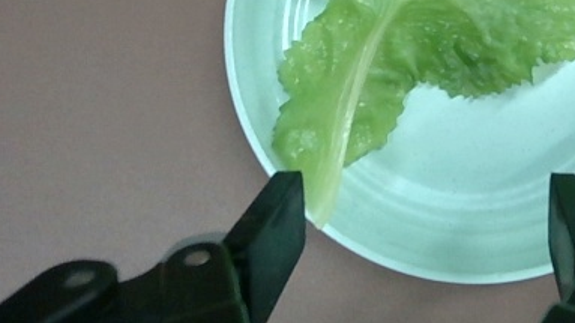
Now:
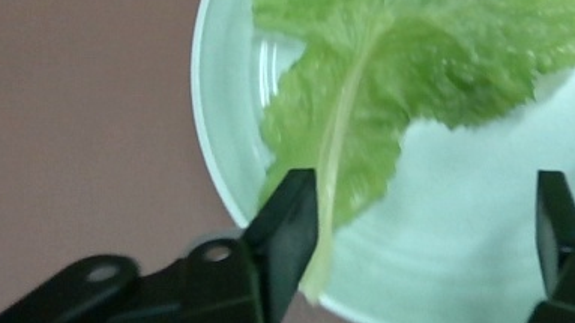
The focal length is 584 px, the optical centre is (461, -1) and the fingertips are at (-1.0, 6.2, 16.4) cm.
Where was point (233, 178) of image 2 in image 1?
[252, 108]
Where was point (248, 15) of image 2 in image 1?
out of view
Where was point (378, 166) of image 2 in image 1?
[382, 118]
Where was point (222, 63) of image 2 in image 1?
[252, 5]
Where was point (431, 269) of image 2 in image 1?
[417, 215]
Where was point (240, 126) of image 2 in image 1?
[261, 63]
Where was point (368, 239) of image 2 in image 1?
[363, 181]
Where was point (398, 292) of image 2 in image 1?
[386, 230]
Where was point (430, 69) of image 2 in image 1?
[439, 41]
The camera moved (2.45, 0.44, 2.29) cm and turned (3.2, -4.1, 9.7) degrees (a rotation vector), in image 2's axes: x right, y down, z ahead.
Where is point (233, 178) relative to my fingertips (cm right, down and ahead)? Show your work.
Same point in image 1: (252, 108)
Lens distortion: small
With the camera's turn undone = (252, 108) rotated by (-3.2, 4.1, -9.7) degrees = (319, 169)
Disparity in x = 319 − 233 = 86 px
Pixels from centre = 319 − 461 = -142 px
Depth = (focal length × move right − pixels from centre × move ahead) / disparity = (584 × 2.45 − (-142) × 2.29) / 86 = (1430.8 − (-325.18)) / 86 = 1755.98 / 86 = 20.4 cm
Right of the camera = (x − centre x) × depth / focal length = (233 − 461) × 20.4 / 584 = -8.0 cm
Down from the camera = (y − centre y) × depth / focal length = (178 − (-1)) × 20.4 / 584 = 6.3 cm
Offset = (right, down, depth) − fingertips = (-8.0, 6.3, 20.4) − (-1.0, 6.2, 16.4) = (-7.0, 0.1, 4.0) cm
Would closing now pinch that exact spot? no
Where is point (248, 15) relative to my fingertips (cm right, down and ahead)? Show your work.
Same point in image 1: out of view, so can't triangulate
Estimated depth ≈ 22.8 cm
Right of the camera = (x − centre x) × depth / focal length = (248 − 461) × 22.8 / 584 = -8.3 cm
Down from the camera = (y − centre y) × depth / focal length = (15 − (-1)) × 22.8 / 584 = 0.6 cm
Offset = (right, down, depth) − fingertips = (-8.3, 0.6, 22.8) − (-1.0, 6.2, 16.4) = (-7.3, -5.6, 6.4) cm
Would closing now pinch that exact spot? no
